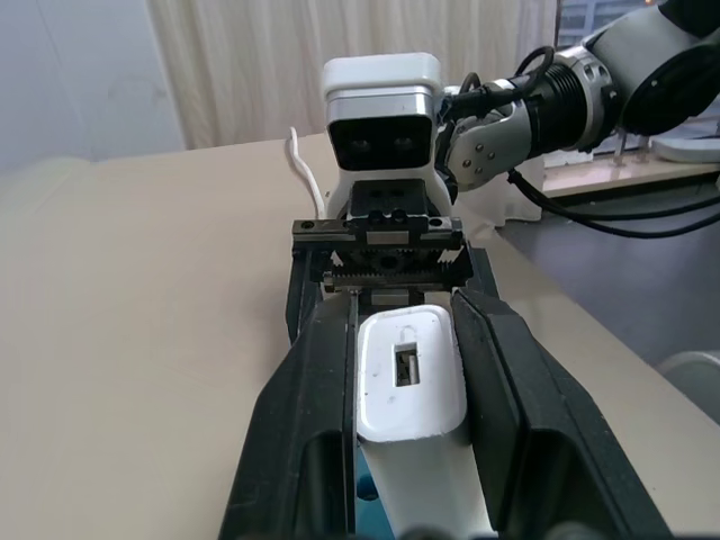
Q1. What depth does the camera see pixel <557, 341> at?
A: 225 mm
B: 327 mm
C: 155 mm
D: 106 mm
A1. A

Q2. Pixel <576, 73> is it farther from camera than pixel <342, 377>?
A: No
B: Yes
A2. B

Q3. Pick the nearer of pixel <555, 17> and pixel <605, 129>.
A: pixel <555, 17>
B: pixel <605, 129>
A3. B

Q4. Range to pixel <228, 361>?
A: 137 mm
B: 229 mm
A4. B

